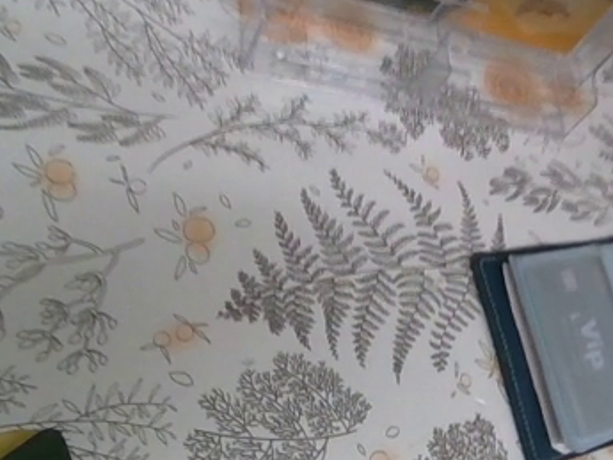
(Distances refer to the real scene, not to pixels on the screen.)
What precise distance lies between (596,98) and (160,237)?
29.0cm

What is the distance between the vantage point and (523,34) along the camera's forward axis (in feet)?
1.196

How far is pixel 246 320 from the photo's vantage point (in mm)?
289

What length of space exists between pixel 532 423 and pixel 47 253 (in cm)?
22.0

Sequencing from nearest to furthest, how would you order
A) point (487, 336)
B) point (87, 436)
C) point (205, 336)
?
point (87, 436), point (205, 336), point (487, 336)

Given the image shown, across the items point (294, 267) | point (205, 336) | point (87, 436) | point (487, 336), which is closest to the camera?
point (87, 436)

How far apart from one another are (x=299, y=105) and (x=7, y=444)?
0.861 feet

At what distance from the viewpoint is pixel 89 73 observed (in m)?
0.302

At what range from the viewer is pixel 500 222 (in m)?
0.356

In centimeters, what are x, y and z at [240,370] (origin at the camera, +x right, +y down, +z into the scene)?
(-2.5, 5.5, 28.1)

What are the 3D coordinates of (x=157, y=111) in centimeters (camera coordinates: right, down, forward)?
(-6.4, -5.2, 30.7)

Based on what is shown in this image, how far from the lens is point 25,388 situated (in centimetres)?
25.2

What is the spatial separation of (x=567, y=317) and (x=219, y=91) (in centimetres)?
20.2

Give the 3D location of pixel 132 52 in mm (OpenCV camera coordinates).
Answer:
(-76, -79, 313)

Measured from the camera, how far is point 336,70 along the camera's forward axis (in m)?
0.351

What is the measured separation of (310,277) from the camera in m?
0.306

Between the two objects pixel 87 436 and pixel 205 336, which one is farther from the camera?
pixel 205 336

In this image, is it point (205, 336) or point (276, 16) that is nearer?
point (205, 336)

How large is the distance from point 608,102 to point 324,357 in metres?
0.266

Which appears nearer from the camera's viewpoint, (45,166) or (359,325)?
(45,166)

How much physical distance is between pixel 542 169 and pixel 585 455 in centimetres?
15.5

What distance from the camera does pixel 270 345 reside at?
0.947 feet

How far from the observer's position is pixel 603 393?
1.075 feet
